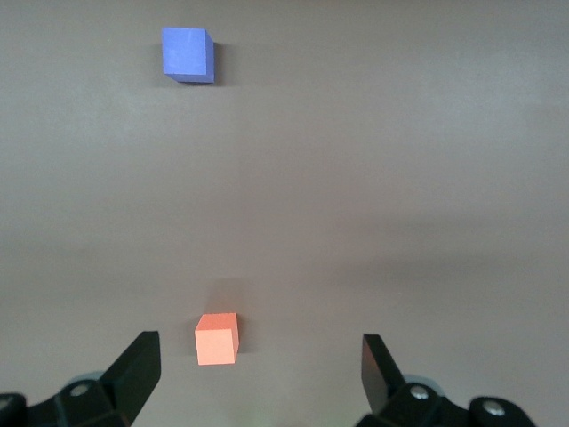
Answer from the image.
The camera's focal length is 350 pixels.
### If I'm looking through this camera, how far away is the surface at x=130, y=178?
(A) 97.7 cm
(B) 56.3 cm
B

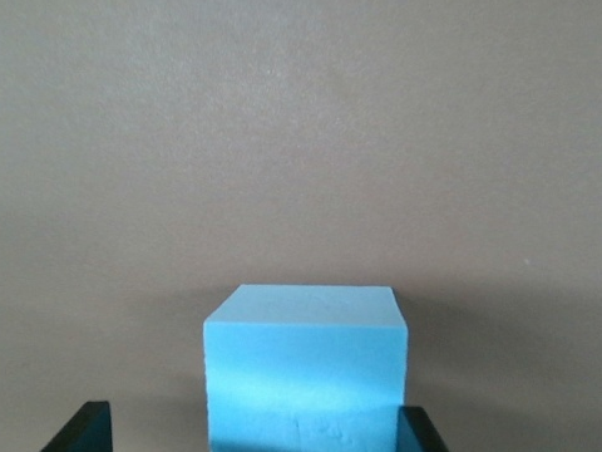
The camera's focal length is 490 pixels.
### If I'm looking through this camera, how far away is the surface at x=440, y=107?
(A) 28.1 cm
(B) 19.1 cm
B

